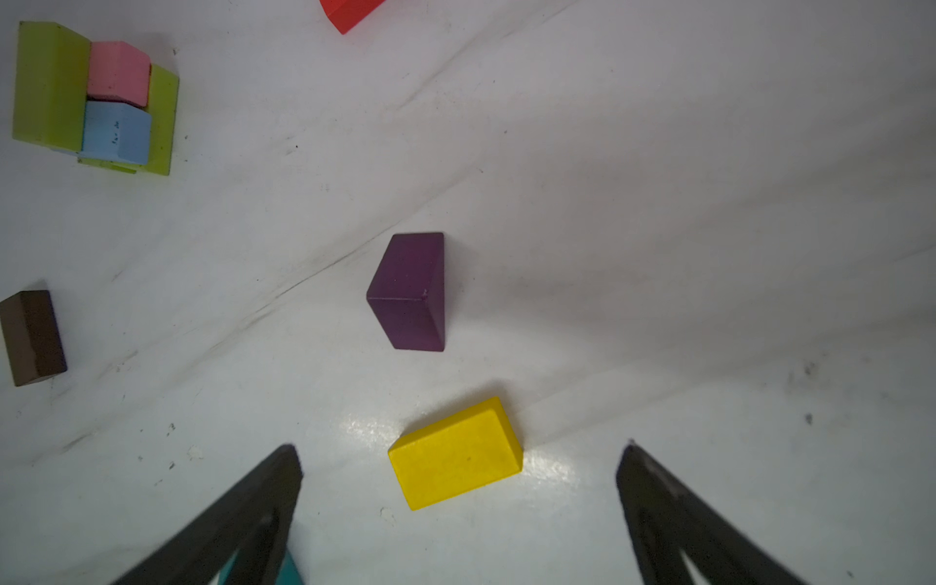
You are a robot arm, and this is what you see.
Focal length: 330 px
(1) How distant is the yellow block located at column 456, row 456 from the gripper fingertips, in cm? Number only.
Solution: 6.7
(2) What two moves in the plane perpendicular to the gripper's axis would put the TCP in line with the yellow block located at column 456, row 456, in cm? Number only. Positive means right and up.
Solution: 0.1, -5.3
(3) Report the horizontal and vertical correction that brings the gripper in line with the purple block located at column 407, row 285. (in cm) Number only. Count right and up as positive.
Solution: -2.0, 1.8
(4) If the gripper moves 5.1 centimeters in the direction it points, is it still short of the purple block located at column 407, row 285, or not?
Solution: Yes
